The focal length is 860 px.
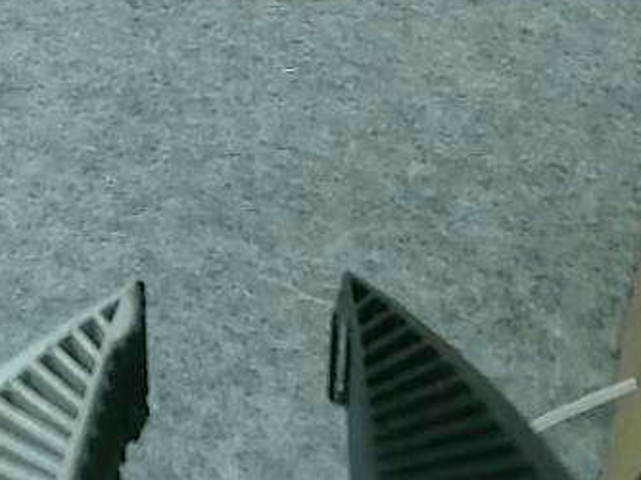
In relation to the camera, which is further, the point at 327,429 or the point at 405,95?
the point at 405,95

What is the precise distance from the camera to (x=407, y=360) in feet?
0.37

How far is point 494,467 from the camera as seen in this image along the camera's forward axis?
3.72 inches

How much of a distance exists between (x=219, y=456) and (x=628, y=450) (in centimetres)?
10.2

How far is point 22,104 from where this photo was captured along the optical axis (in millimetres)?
296

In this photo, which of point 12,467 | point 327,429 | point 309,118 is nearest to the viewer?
point 12,467

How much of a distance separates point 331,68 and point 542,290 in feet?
0.37

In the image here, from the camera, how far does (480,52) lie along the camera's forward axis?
338mm

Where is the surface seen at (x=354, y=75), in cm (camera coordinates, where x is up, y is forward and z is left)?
(6.1, 32.3, -1.3)

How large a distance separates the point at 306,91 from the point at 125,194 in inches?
3.17

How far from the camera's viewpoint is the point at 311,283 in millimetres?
264

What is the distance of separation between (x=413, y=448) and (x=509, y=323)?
0.562 ft

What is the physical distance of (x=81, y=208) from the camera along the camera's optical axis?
0.888 ft

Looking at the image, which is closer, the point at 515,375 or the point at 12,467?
the point at 12,467

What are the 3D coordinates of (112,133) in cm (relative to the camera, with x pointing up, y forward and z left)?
(3.6, 29.2, 7.2)

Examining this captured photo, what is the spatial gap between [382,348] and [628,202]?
20.8 cm

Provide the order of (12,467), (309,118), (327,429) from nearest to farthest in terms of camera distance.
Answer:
(12,467) < (327,429) < (309,118)

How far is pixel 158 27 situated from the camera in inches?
12.95

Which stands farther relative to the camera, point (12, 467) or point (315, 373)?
point (315, 373)

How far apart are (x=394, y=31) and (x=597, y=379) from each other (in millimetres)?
155

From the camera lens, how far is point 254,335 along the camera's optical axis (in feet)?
0.82

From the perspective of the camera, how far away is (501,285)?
27.2 centimetres

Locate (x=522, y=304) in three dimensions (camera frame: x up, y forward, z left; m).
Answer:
(-0.019, 0.269, -0.060)
